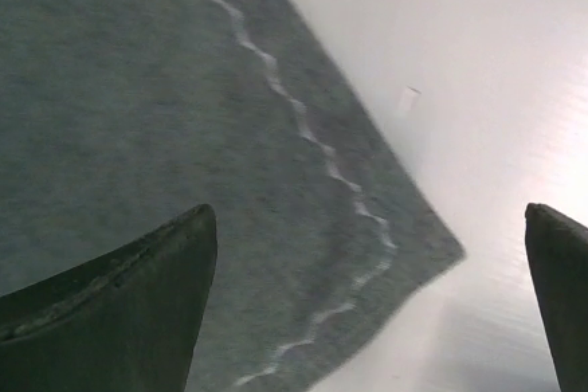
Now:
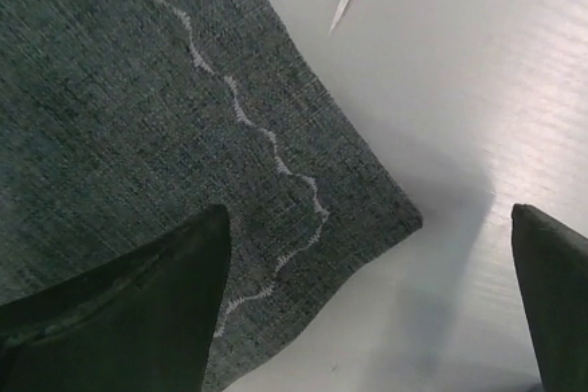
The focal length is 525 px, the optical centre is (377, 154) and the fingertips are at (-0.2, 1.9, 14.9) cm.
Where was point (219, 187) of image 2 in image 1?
[315, 225]
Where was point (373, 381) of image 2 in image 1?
[427, 385]
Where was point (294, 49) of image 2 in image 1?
[374, 126]
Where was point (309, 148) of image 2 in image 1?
[382, 197]
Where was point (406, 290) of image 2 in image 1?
[453, 309]
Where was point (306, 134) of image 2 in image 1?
[380, 186]
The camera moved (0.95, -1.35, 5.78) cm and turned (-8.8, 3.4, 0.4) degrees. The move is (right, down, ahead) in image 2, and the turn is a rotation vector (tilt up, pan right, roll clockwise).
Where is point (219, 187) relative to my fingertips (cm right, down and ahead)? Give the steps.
Same point in image 1: (315, 225)
Lens distortion: small
Without the rotation = (315, 225) rotated by (8.8, -3.4, -0.4) degrees = (284, 145)
Parallax in x = 284 - 219 = 65 px
Pixels from centre = 284 - 377 = -93 px
Depth = (focal length * move right - pixels from centre * move ahead) / parallax = (525 * 0.95 - (-93) * 5.78) / 65 = (498.75 - (-537.54)) / 65 = 1036.29 / 65 = 15.9 cm
Right of the camera = (x - centre x) * depth / focal length = (219 - 377) * 15.9 / 525 = -4.8 cm
Down from the camera = (y - centre y) * depth / focal length = (187 - 154) * 15.9 / 525 = 1.0 cm
From the fingertips = (right, down, depth) - fingertips = (-4.8, 1.0, 15.9) - (-0.2, 1.9, 14.9) = (-4.6, -0.9, 1.0) cm
Is that point where the fingertips would close? maybe
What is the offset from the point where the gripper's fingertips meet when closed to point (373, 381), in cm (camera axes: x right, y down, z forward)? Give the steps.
Same point in image 1: (427, 385)
Lens distortion: small
Without the rotation = (427, 385) rotated by (8.8, -3.4, -0.4) degrees = (395, 293)
Parallax in y = 293 - 381 = -88 px
Pixels from centre = 293 - 154 = 139 px
Depth = (focal length * move down - pixels from centre * move ahead) / parallax = (525 * (-1.35) - 139 * 5.78) / (-88) = (-708.75 - 803.42) / (-88) = -1512.17 / (-88) = 17.2 cm
Right of the camera = (x - centre x) * depth / focal length = (373 - 377) * 17.2 / 525 = -0.1 cm
Down from the camera = (y - centre y) * depth / focal length = (381 - 154) * 17.2 / 525 = 7.4 cm
From the fingertips = (right, down, depth) - fingertips = (-0.1, 7.4, 17.2) - (-0.2, 1.9, 14.9) = (0.1, 5.5, 2.3) cm
Is that point where the fingertips would close? no
